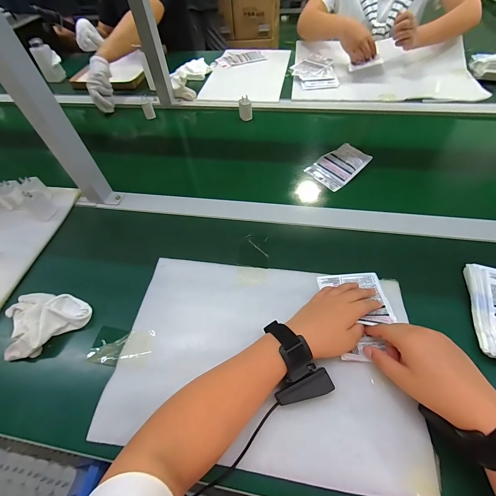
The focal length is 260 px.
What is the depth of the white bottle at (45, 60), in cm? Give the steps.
Opposite edges: (35, 37), (61, 82)
True span ≈ 19.0 cm
Span in the image = √((61 − 35)² + (82 − 37)²) = 52 px
Depth = focal length × true span ÷ span in the image = 260 × 19.0 ÷ 52 = 95.0 cm
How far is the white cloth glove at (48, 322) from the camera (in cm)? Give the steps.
Opposite edges: (5, 313), (92, 313)
True span ≈ 13.9 cm
Span in the image = 92 − 5 = 87 px
Depth = focal length × true span ÷ span in the image = 260 × 13.9 ÷ 87 = 41.5 cm
